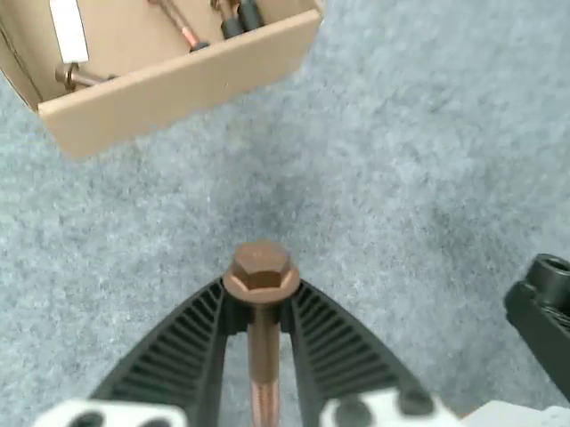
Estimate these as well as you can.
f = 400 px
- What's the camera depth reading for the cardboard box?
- About 244 millimeters.
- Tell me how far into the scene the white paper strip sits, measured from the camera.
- About 298 millimeters.
